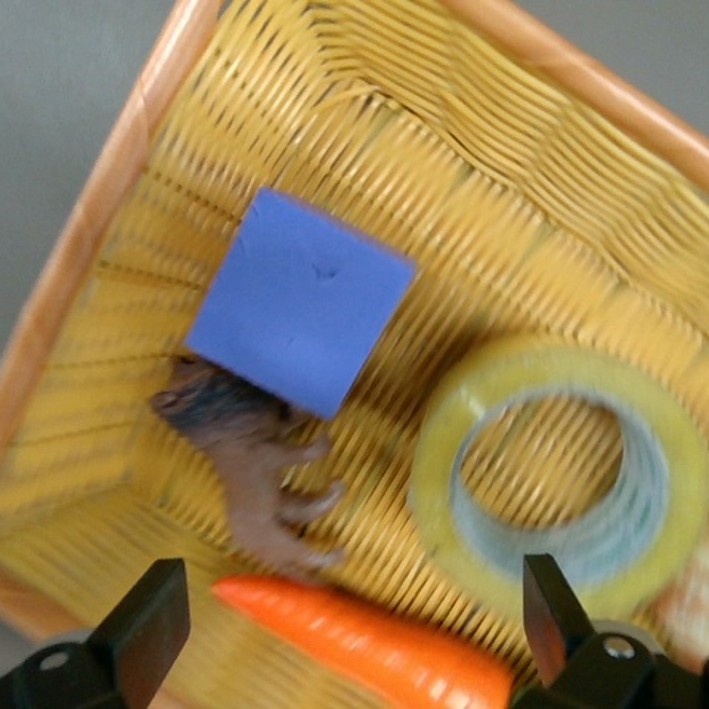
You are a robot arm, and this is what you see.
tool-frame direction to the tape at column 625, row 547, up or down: down
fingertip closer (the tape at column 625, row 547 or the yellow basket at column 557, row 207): the tape
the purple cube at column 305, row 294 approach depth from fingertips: 4.0 centimeters
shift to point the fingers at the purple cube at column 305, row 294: 1.9 centimeters left, 7.7 centimeters up
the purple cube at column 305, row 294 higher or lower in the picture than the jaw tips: higher
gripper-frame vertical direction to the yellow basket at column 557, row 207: up
